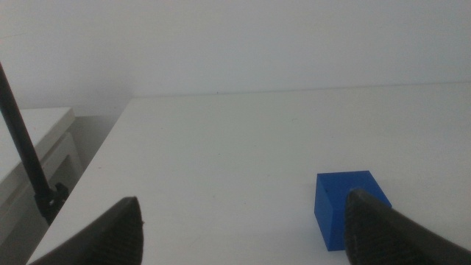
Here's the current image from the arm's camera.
Does the end effector need a leftward or rightward shift to align with the thin dark pole at pixel (18, 140)? Reply in plain English.
=> Relative to the gripper, the thin dark pole at pixel (18, 140) is on the left.
Can you tell how far the thin dark pole at pixel (18, 140) is from the camera? Reply in plain English.
=> The depth of the thin dark pole at pixel (18, 140) is 43.0 cm.
Figure out whether the blue cube at pixel (336, 196) lies left or right of the hand. Reply in plain English.
=> With respect to the fingers, the blue cube at pixel (336, 196) is located on the right.
How far does the TCP still need to travel forward to reach the level of the blue cube at pixel (336, 196)? Reply in plain English.
=> Depth-wise, along the approach, the blue cube at pixel (336, 196) lies in front of the fingers by 14.8 cm.
